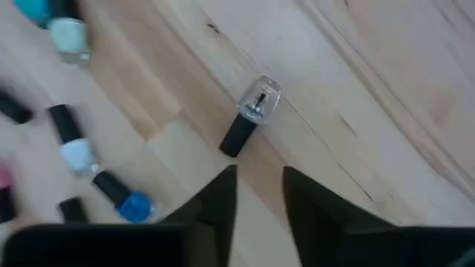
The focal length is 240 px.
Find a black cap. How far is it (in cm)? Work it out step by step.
Pixel: (70, 133)
Edge pixels: (57, 105), (73, 139)
Span in pixels = √((73 − 57)² + (139 − 105)²) = 38 px
Real span ≈ 3.1 cm
Depth = focal length × real span ÷ span in pixels = 240 × 3.1 ÷ 38 = 19.6 cm
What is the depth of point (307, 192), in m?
0.077
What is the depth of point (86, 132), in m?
0.210
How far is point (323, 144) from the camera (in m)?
0.184
